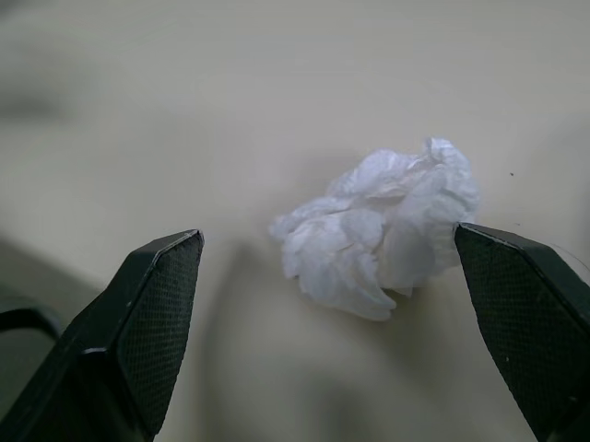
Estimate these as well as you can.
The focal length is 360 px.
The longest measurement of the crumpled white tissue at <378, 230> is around 5.7 centimeters.
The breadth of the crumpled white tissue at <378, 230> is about 3.8 centimeters.
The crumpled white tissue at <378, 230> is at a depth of 9.9 centimeters.
